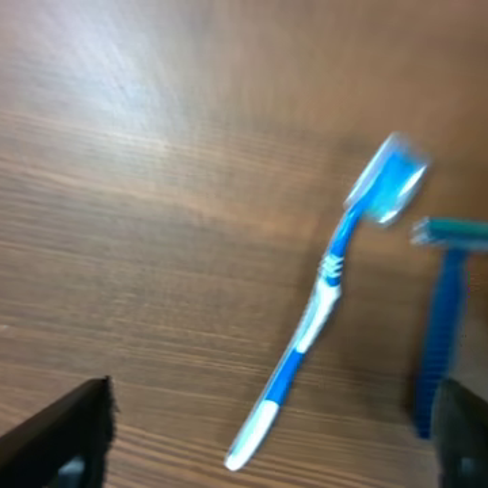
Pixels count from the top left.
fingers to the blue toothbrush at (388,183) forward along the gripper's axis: 12.1 cm
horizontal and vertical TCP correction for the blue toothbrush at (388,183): 5.1 cm right / 0.9 cm up
